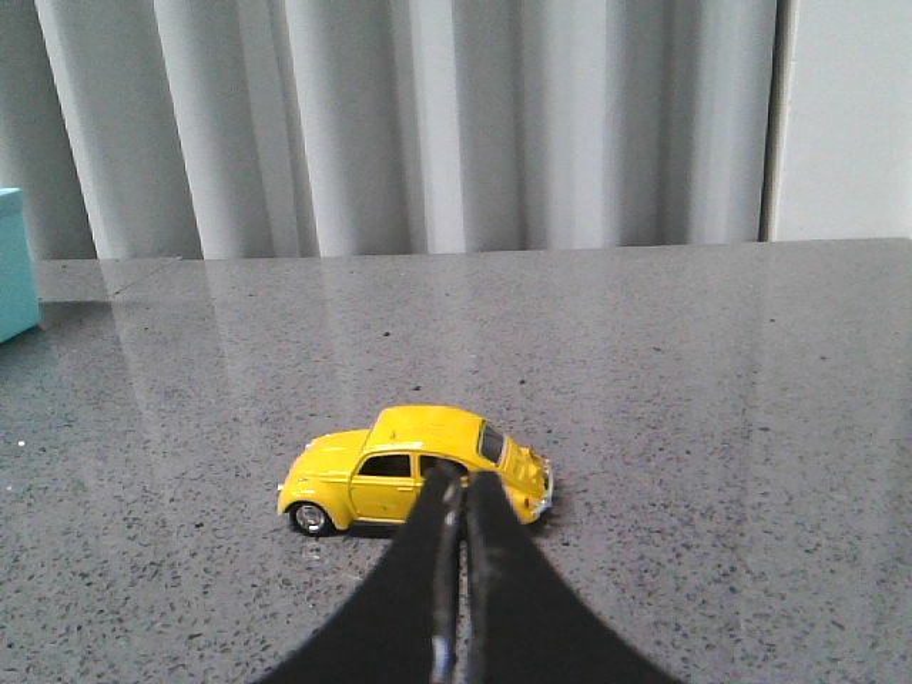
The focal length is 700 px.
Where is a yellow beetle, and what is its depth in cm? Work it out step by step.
Position in the image: (356, 476)
Opposite edges: (289, 474), (545, 459)
Apparent size = √((545 − 289)² + (474 − 459)²) = 256 px
Real size ≈ 10.5 cm
Distance from the camera = focal length × real size / apparent size = 700 × 10.5 / 256 = 28.7 cm
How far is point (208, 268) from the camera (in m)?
0.675
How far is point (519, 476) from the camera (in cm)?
27.0
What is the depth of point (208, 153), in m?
0.671
